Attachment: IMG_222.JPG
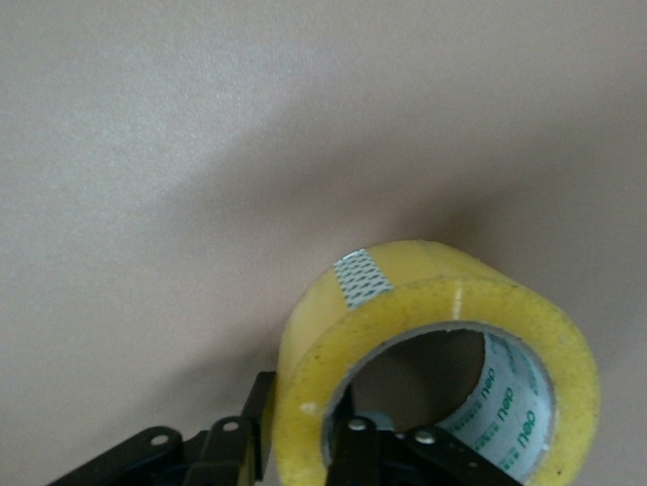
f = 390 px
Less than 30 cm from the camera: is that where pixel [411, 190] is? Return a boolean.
True
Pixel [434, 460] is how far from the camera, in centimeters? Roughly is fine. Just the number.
10
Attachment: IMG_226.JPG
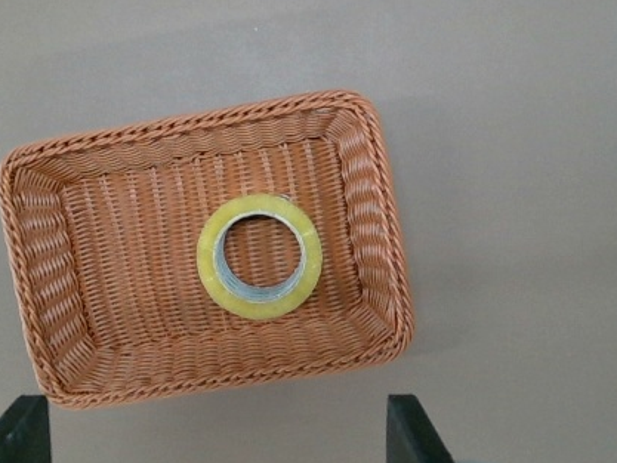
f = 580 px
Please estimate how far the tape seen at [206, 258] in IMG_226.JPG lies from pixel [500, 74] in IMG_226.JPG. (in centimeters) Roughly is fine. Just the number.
33
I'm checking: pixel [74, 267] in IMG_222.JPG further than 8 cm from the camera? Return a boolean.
True
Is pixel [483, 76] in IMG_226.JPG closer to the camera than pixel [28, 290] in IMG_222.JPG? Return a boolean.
False
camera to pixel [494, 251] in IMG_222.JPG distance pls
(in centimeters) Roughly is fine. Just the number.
16
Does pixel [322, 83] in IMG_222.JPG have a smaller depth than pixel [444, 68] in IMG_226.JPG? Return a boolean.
True
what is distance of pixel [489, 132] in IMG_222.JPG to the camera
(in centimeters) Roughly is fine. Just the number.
15
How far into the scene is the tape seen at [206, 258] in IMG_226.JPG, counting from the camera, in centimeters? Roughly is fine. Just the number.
51
